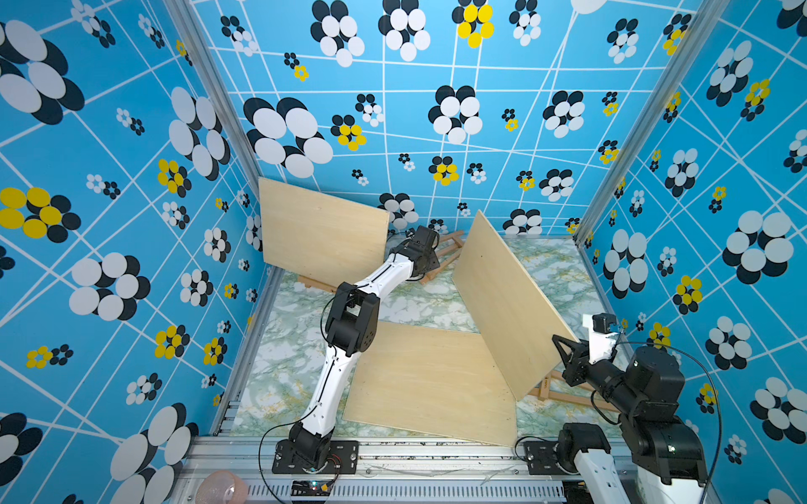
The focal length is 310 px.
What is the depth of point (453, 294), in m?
1.062
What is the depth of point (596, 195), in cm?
111.0
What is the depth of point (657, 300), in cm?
87.4
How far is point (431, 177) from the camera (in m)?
1.065
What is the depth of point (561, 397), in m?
0.827
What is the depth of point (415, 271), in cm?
79.6
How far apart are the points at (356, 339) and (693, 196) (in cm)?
88.1
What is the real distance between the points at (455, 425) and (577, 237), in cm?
88.0
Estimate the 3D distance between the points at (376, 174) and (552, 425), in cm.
91.5
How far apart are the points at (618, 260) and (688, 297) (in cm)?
28.0
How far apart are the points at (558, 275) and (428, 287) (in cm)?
47.1
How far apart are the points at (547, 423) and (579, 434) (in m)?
0.151
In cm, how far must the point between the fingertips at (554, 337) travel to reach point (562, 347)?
2.5
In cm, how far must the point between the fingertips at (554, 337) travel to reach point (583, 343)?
6.8
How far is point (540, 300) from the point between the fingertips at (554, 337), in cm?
8.3
